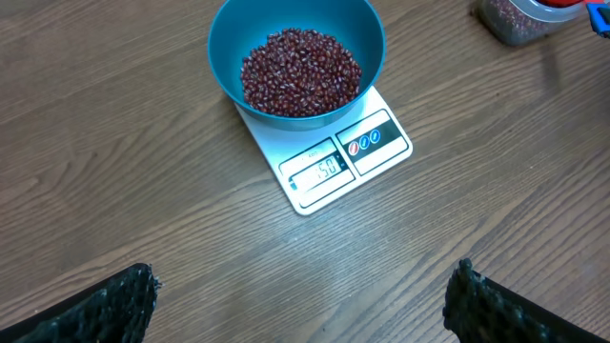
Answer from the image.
**You're looking through the wrist camera. How would you move to aim straight at the blue bowl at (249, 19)? Measure in cm. Answer in JSON. Use signs: + is left and down.**
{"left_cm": 6.2, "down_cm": -7.4}

**Say whether the white scale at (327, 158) is left of the gripper. Answer in JSON.**
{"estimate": false}

**How far is it, along the gripper's heading, from the fingertips to the blue bowl? Measure in cm. Answer in JSON.**
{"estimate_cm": 30.2}

**From the tips of the fingers, how far forward along the approach axis is the white scale? Measure in cm. Answer in JSON.**
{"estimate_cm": 24.5}

